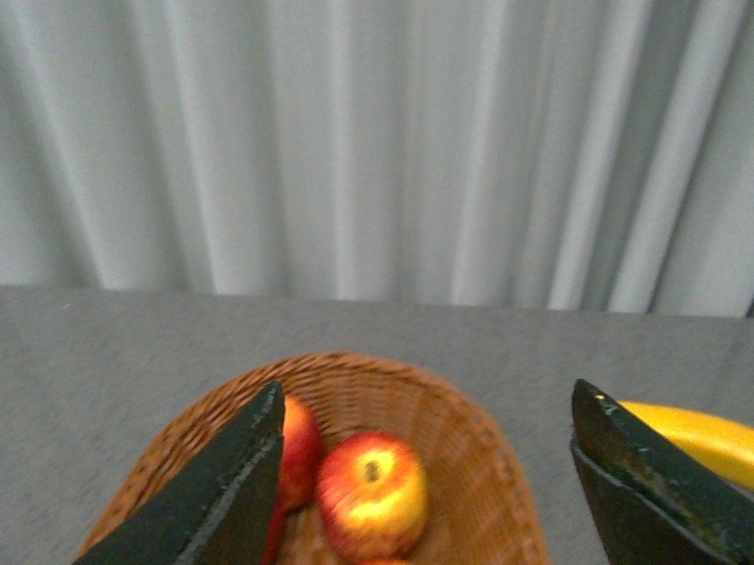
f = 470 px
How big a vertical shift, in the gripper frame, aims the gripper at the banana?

down 8.0 in

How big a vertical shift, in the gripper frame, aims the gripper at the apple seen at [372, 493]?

down 6.4 in

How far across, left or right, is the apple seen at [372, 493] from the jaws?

left 0.4 in

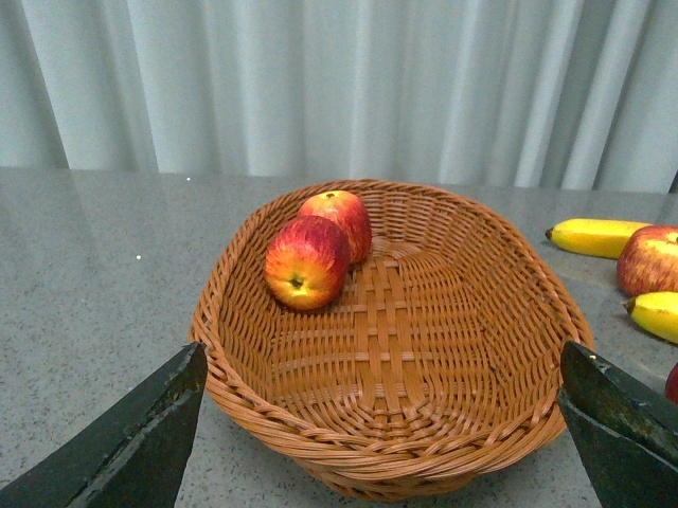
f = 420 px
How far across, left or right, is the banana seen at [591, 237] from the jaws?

right 10.4 in

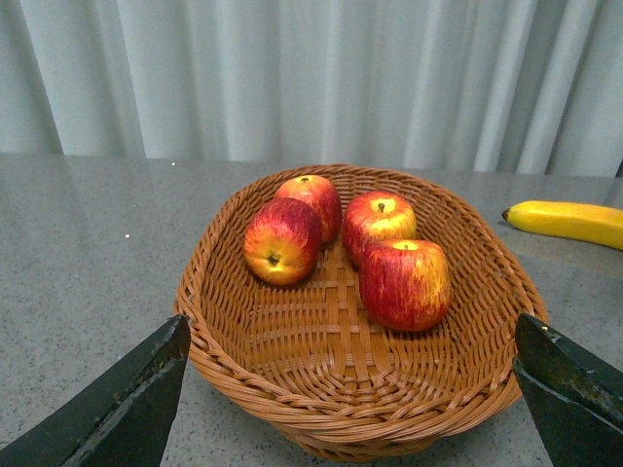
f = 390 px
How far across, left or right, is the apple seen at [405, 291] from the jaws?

right 2.2 in

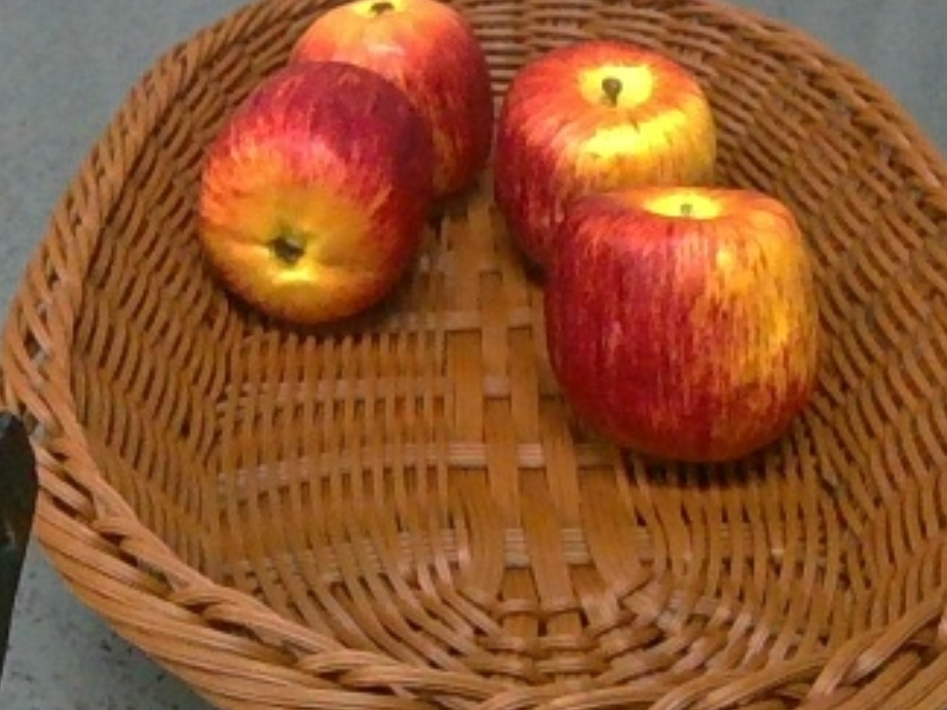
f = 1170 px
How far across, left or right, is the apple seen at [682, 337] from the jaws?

right 2.2 in

